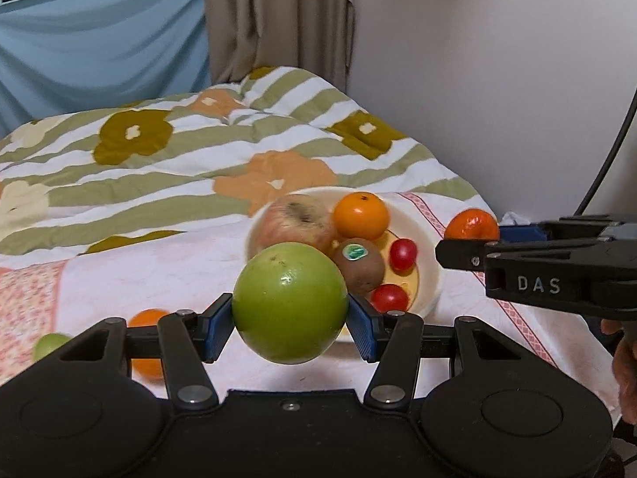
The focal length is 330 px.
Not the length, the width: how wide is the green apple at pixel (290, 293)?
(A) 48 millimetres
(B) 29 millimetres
(A) 48 millimetres
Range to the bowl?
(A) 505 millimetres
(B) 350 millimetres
(B) 350 millimetres
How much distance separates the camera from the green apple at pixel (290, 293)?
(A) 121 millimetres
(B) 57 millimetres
(A) 121 millimetres
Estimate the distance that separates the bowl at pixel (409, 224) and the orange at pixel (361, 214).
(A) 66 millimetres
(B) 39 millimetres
(A) 66 millimetres
